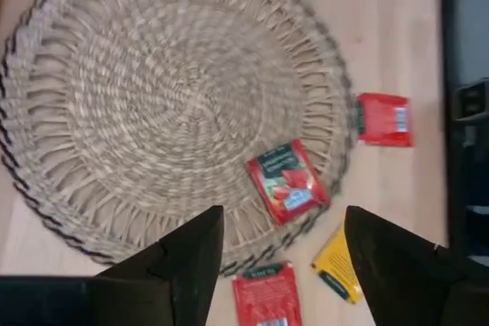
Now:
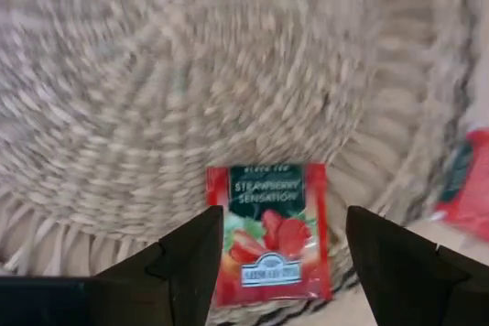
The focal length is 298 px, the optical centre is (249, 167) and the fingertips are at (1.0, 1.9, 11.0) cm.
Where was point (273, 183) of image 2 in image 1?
[280, 156]
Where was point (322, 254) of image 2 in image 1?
[317, 181]
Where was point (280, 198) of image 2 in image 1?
[286, 162]
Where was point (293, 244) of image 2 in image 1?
[302, 181]
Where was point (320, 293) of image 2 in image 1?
[325, 201]
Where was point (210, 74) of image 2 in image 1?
[227, 117]
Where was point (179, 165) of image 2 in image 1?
[231, 167]
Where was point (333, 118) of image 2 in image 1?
[292, 115]
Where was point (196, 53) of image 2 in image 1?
[216, 110]
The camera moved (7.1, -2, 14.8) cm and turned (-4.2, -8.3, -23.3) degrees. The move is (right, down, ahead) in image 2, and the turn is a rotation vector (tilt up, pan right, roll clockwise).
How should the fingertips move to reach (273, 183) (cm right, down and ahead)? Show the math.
Match in image 1: (280, 156)
Lens distortion: small
Corrected for the turn = (280, 156) rotated by (4.2, 8.3, 23.3) degrees = (330, 156)
Parallax in x = 330 - 273 = 57 px
Pixels from centre = 330 - 249 = 81 px
Depth = (focal length × move right - pixels from centre × move ahead) / parallax = (298 × 7.1 - 81 × 14.8) / 57 = (2115.8 - 1198.8) / 57 = 917 / 57 = 16.1 cm
Right of the camera = (x - centre x) × depth / focal length = (273 - 249) × 16.1 / 298 = 1.3 cm
Down from the camera = (y - centre y) × depth / focal length = (183 - 167) × 16.1 / 298 = 0.9 cm
From the fingertips = (right, down, depth) - fingertips = (1.3, 0.9, 16.1) - (1.0, 1.9, 11.0) = (0.3, -1.0, 5.1) cm
Between the fingers? no
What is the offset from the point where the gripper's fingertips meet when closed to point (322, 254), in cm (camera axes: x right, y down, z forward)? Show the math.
Match in image 1: (317, 181)
Lens distortion: small
Corrected for the turn = (317, 181) rotated by (4.2, 8.3, 23.3) degrees = (355, 195)
Parallax in y = 195 - 254 = -59 px
Pixels from centre = 195 - 167 = 28 px
Depth = (focal length × move down - pixels from centre × move ahead) / parallax = (298 × (-2) - 28 × 14.8) / (-59) = (-596 - 414.4) / (-59) = -1010.4 / (-59) = 17.1 cm
Right of the camera = (x - centre x) × depth / focal length = (322 - 249) × 17.1 / 298 = 4.2 cm
Down from the camera = (y - centre y) × depth / focal length = (254 - 167) × 17.1 / 298 = 5.0 cm
From the fingertips = (right, down, depth) - fingertips = (4.2, 5.0, 17.1) - (1.0, 1.9, 11.0) = (3.2, 3.1, 6.1) cm
Between the fingers? no
